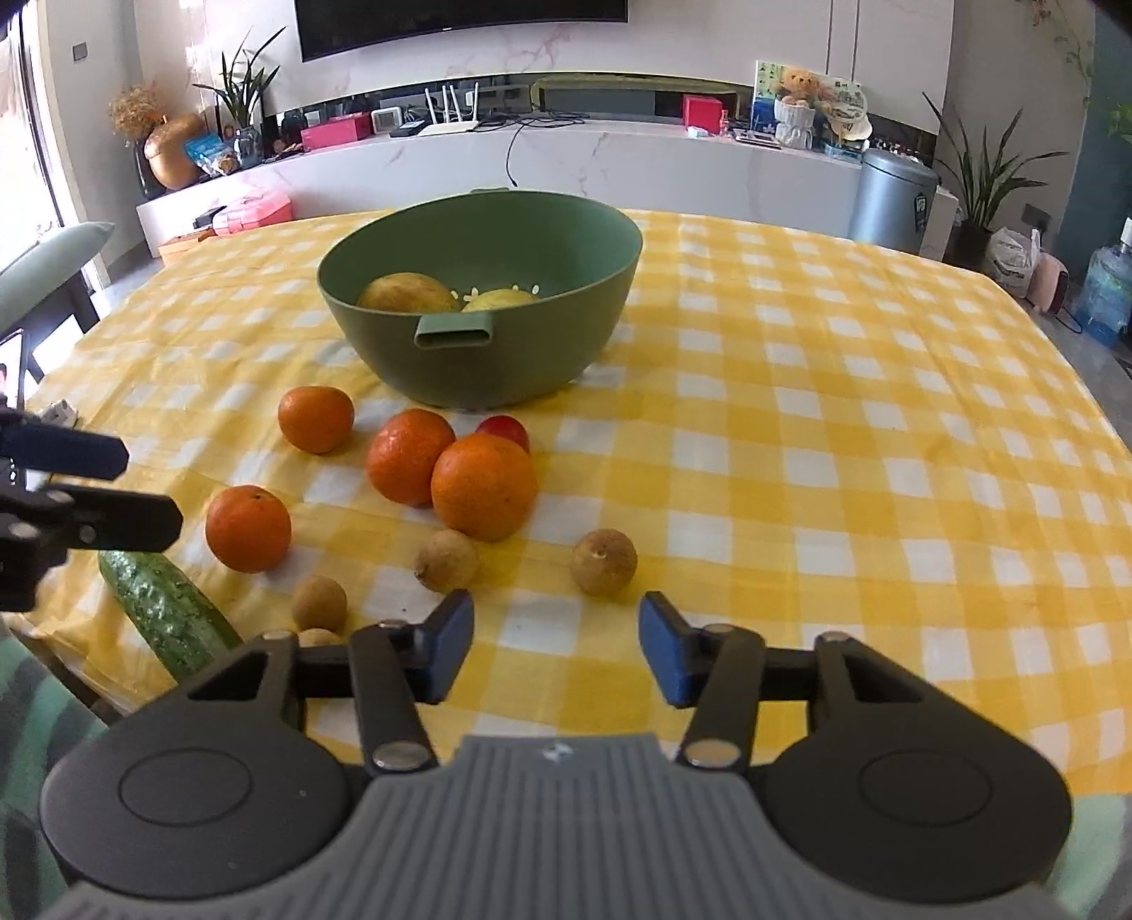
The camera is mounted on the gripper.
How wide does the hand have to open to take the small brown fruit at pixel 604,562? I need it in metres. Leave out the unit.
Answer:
0.027
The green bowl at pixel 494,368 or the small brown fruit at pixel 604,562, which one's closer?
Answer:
small brown fruit
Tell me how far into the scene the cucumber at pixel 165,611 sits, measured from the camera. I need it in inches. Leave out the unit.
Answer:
6.7
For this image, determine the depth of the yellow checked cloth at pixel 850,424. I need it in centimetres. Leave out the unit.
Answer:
28.9
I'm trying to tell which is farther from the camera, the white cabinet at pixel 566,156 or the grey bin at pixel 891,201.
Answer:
white cabinet
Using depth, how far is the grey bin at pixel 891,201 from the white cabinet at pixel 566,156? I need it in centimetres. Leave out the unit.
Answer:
102.1
